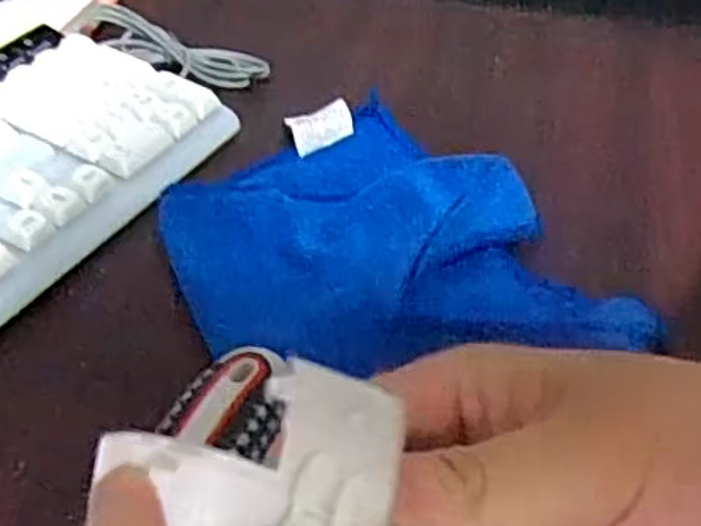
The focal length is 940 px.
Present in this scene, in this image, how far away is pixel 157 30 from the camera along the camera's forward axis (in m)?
0.521

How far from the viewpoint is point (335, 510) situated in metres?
0.148

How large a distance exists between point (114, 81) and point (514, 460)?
35.1 cm

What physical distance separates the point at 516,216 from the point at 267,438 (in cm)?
16.0

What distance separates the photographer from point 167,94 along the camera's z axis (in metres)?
0.458

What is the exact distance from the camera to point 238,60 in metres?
0.516

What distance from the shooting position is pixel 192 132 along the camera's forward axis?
451mm

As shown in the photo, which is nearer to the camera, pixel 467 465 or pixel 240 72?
pixel 467 465

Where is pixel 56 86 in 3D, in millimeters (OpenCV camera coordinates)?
(-144, -86, 456)

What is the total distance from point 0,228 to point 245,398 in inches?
5.90

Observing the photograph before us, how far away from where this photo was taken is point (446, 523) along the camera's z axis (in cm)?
15.8

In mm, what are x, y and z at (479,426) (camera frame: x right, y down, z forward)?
(26, 33, 187)

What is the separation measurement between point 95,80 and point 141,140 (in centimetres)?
5.2

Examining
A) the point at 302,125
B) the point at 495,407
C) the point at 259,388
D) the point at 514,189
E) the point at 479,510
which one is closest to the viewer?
the point at 479,510

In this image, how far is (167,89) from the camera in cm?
46.1

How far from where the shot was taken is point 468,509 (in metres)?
0.160

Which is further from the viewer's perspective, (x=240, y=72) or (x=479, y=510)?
(x=240, y=72)

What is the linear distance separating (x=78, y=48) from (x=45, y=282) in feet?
0.533

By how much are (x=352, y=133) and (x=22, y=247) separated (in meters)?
0.167

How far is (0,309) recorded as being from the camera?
1.185ft

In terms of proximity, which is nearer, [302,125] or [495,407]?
[495,407]

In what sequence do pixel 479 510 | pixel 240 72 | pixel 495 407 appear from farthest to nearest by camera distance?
pixel 240 72
pixel 495 407
pixel 479 510

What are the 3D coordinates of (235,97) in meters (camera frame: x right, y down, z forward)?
(-0.062, -0.090, 0.507)
